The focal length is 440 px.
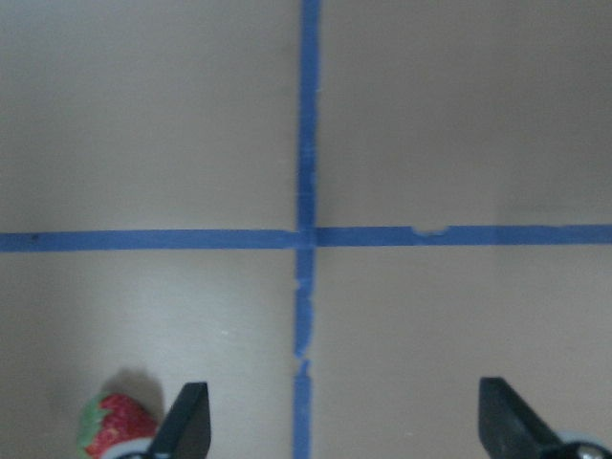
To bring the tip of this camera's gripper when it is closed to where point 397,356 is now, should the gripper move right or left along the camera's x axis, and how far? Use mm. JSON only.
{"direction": "right", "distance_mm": 34}

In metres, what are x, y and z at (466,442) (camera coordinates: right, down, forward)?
(0.082, 0.109, 0.230)

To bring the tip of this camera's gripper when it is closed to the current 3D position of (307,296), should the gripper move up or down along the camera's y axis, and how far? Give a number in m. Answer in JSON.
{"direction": "up", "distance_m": 0.025}

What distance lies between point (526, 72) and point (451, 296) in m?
0.11

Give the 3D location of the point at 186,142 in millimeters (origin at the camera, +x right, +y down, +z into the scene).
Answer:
(-59, -43, 218)

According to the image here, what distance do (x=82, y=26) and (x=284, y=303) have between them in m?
0.17

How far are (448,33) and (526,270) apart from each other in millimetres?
121

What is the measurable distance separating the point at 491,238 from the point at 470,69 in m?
0.08

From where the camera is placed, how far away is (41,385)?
23.1cm

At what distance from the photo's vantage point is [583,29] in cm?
20.9

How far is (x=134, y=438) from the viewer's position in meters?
0.22

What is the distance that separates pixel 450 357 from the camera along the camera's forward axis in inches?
8.88

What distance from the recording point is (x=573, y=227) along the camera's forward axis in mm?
219

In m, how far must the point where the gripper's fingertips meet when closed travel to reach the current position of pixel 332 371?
0.07

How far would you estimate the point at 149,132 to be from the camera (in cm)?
21.8

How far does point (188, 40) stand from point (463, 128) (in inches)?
5.48

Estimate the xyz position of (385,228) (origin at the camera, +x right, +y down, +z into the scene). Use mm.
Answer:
(39, -2, 220)

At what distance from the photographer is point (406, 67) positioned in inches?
8.37

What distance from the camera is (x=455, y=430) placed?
22.9 centimetres

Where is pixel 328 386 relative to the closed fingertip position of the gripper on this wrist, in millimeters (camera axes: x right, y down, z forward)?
(-1, 22, 67)

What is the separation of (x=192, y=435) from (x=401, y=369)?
130 mm

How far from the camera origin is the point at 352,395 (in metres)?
0.23
